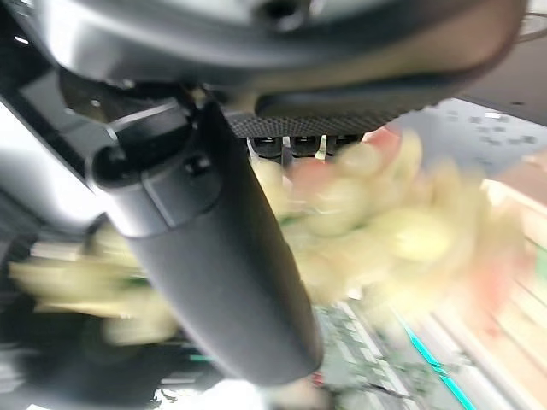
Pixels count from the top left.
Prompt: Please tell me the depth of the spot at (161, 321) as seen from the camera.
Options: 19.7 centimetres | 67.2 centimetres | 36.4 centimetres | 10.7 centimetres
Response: 10.7 centimetres

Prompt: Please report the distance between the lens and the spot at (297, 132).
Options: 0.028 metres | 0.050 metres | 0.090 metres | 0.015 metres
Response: 0.090 metres

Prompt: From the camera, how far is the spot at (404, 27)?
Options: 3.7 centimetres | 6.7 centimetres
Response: 3.7 centimetres

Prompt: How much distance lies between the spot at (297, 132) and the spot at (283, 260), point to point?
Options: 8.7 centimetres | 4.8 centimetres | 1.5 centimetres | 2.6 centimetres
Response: 4.8 centimetres

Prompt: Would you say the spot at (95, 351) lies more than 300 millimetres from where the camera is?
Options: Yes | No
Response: No

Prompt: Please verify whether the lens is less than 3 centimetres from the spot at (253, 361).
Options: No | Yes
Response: No

